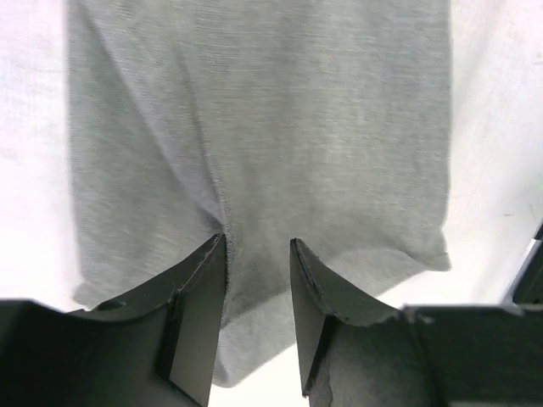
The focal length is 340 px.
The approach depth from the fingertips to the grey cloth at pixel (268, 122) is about 0.06 meters.
